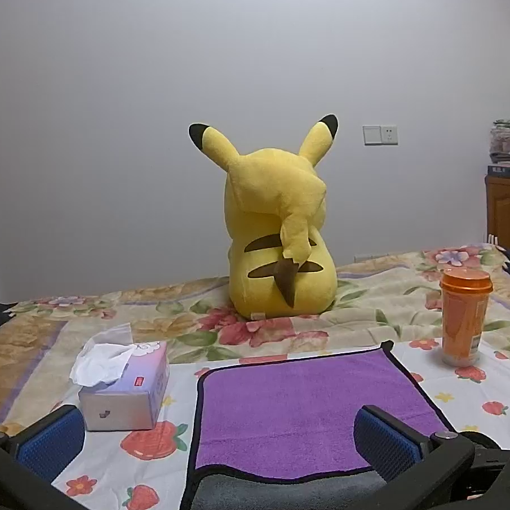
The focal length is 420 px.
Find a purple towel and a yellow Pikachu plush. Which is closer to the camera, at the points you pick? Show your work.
Purple towel: pixel (279, 421), depth ≈ 48.3 cm
Yellow Pikachu plush: pixel (282, 266), depth ≈ 81.0 cm
Depths: 48.3 < 81.0
Closer to the camera: purple towel
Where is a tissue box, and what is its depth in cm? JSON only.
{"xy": [128, 403], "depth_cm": 48.5}
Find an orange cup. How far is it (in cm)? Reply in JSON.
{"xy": [466, 289], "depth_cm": 50.7}
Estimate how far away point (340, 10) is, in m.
1.51
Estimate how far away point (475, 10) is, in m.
1.45
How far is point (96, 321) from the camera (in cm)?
95.1
